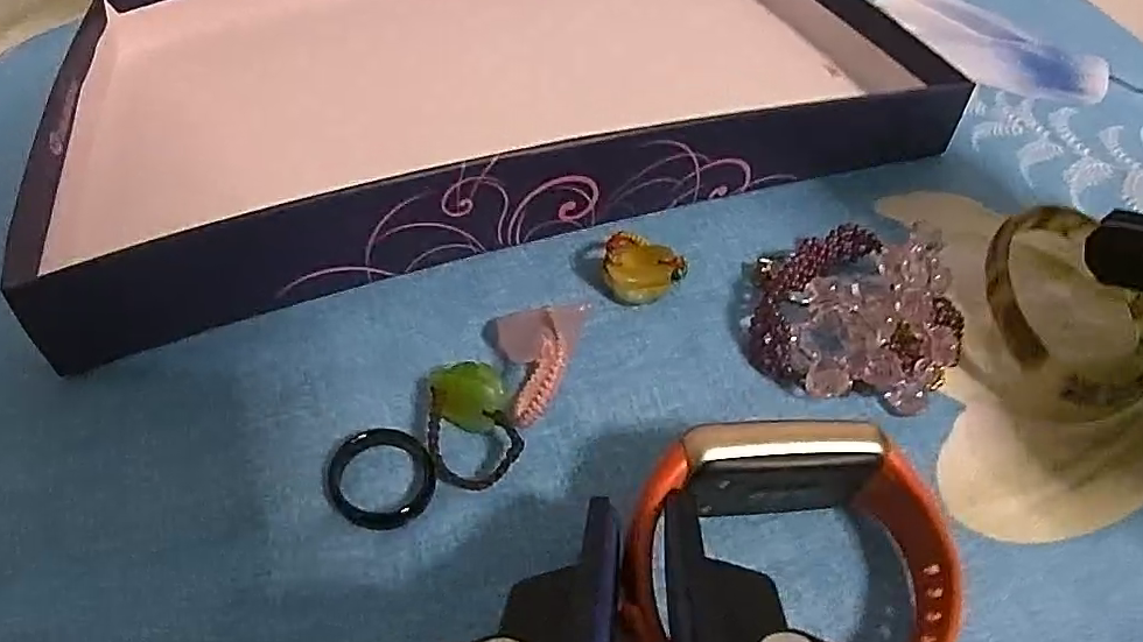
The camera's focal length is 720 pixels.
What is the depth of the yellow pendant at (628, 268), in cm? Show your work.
Physical size ≈ 1.9 cm
Edge pixels: (600, 257), (672, 286)
Size in the image = √((672 − 600)² + (286 − 257)²) = 78 px
Distance from the camera = focal length × physical size / size in the image = 720 × 1.9 / 78 = 17.5 cm
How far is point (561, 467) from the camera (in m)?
0.146
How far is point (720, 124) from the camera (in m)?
0.183
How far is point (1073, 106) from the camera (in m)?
0.303
